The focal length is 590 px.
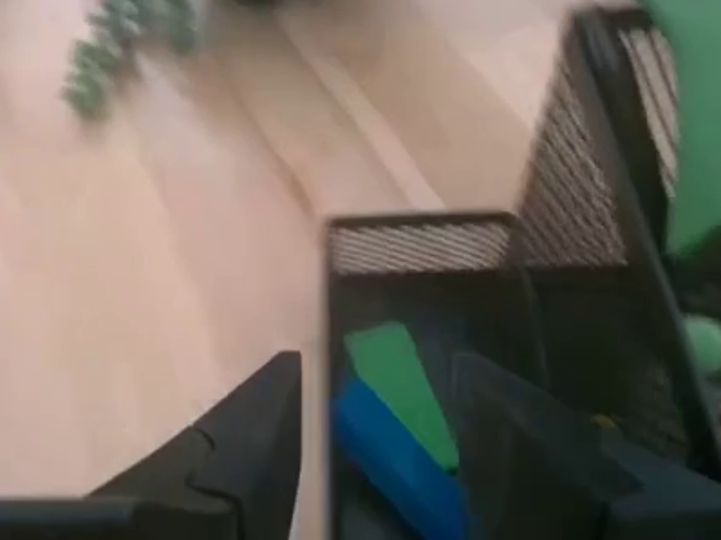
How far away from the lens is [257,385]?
0.291ft

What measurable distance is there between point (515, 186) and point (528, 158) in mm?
15

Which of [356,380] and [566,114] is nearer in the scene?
[566,114]

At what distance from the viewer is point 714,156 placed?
10.9cm

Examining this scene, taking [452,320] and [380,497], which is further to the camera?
[452,320]

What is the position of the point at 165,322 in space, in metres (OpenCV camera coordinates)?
(-0.065, 0.017, 0.193)

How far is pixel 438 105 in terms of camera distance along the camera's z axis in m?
0.24

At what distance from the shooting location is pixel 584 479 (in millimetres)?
66

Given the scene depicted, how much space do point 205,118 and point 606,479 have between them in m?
0.22

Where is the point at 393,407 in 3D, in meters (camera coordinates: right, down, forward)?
(0.009, 0.038, 0.164)

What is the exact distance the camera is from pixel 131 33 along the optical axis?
266mm

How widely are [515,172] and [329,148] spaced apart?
2.78 inches

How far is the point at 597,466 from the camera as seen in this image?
68 mm

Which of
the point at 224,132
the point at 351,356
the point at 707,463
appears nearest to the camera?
the point at 707,463

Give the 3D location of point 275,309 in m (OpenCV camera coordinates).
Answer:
(-0.028, 0.013, 0.194)

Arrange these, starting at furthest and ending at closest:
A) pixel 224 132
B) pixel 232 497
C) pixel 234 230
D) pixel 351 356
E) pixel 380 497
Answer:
pixel 224 132 → pixel 234 230 → pixel 351 356 → pixel 380 497 → pixel 232 497

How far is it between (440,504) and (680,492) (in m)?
0.09

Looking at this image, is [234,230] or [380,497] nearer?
[380,497]

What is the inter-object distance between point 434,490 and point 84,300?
5.21 inches

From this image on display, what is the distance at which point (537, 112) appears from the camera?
9.37 inches

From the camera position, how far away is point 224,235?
8.28 inches

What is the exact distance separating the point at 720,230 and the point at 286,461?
0.09m

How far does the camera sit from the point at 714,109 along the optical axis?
0.11 meters
